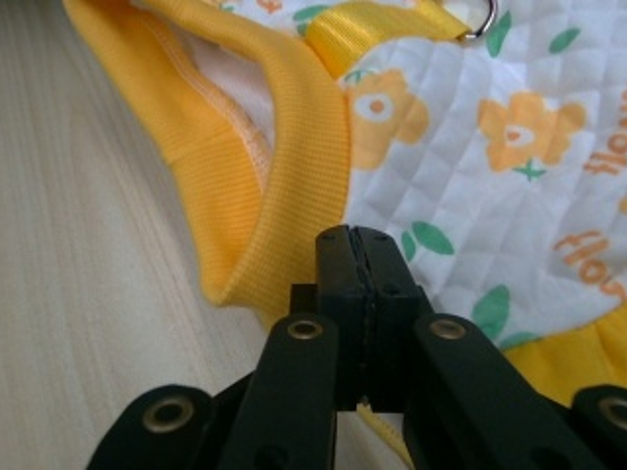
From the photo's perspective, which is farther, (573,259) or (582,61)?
(582,61)

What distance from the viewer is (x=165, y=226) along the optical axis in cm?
15.1

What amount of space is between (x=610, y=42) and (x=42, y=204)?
0.20 m

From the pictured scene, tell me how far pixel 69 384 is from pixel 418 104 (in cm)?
13.3

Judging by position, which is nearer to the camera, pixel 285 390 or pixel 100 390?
pixel 285 390

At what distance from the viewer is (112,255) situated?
14.8 centimetres

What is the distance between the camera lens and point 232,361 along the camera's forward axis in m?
0.12

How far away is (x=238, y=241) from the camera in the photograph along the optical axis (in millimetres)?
106

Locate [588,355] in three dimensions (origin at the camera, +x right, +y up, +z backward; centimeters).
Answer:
(6.1, -2.7, -9.3)

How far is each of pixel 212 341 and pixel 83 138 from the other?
10.4 cm

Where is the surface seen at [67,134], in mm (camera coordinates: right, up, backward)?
(-101, 41, -174)

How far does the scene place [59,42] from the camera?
199 millimetres

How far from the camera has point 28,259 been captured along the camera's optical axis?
0.15 metres

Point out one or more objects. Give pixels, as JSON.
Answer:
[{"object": "collar", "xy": [273, 147]}]

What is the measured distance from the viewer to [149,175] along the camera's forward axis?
16.1cm

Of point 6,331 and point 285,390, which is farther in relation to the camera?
point 6,331

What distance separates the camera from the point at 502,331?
9.5 cm

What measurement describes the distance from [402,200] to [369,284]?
38mm
